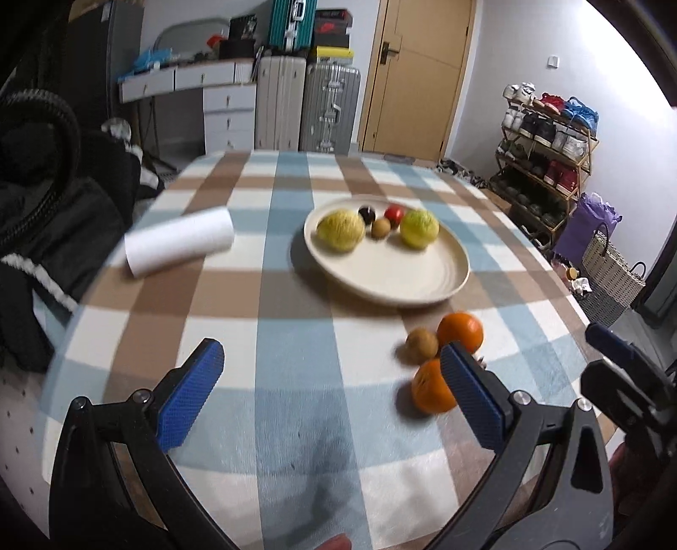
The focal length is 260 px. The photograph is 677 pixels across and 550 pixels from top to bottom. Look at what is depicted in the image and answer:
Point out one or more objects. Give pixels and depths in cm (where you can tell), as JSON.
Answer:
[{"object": "shoe rack", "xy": [545, 153]}, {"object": "white roll", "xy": [180, 248], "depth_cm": 26.9}, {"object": "cream plate", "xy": [405, 274], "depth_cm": 32.2}]

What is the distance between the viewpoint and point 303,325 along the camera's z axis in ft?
0.823

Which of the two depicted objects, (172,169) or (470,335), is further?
(172,169)

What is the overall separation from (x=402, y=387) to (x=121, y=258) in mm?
383

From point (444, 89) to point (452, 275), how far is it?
2806 millimetres

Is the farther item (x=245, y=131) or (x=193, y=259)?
(x=245, y=131)

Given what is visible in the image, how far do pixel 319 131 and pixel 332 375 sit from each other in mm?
1974

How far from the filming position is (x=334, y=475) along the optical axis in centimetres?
14.6

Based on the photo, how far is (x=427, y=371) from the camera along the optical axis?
0.188 metres

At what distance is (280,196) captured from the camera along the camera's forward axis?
17.64 inches

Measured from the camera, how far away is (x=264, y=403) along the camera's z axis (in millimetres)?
185

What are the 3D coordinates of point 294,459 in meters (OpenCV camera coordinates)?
(-0.028, 0.144, 0.153)

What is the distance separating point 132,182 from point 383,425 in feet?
2.657

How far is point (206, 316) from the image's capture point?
0.786ft

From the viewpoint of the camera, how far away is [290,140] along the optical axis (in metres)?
1.840

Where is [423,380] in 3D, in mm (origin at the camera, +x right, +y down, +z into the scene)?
(74, 92, 186)

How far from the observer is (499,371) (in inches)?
8.90

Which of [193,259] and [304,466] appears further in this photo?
[193,259]
